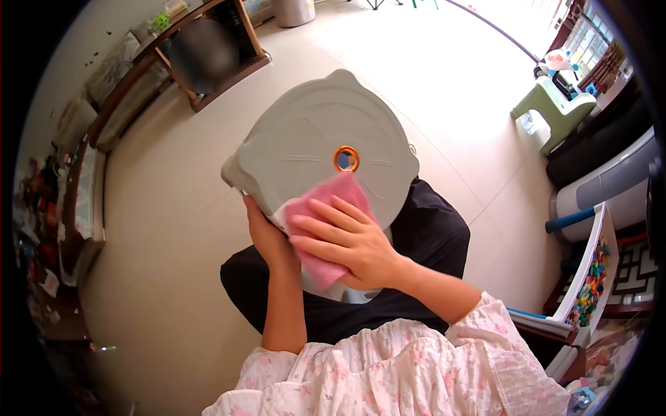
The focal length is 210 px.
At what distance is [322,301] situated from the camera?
46.0cm

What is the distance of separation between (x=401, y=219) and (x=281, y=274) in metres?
0.50

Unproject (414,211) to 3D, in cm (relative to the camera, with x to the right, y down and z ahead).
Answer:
(23.4, -0.1, 63.7)

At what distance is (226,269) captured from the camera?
41.2 cm

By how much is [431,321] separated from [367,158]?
1.256 ft

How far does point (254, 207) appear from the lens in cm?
28.0

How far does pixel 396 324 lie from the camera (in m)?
0.31

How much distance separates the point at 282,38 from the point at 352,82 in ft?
5.45

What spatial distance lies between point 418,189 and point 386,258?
0.48 metres

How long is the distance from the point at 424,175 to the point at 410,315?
60.3 centimetres

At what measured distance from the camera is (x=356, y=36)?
1.27 meters

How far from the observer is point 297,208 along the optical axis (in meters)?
0.25

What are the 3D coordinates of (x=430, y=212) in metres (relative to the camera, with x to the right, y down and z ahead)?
(0.269, 0.004, 0.584)

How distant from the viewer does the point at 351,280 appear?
10.04 inches

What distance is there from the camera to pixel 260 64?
112.4 cm

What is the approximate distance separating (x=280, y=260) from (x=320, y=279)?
0.218 ft

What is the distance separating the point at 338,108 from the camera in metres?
0.27

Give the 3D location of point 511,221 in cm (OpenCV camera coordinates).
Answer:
(89.2, 5.4, 83.8)
